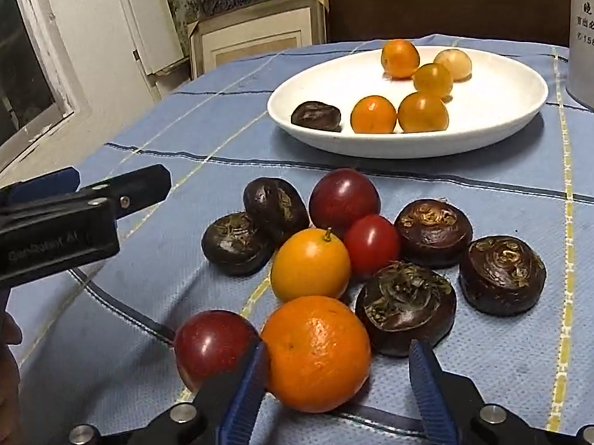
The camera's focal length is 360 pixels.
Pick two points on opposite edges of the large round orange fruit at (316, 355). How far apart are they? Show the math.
Real span ≈ 4.4 cm
Edge pixels: (309, 296), (324, 411)
Apparent span = √((324 − 309)² + (411 − 296)²) = 116 px
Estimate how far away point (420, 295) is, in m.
0.14
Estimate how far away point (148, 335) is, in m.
0.18
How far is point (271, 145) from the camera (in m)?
0.32
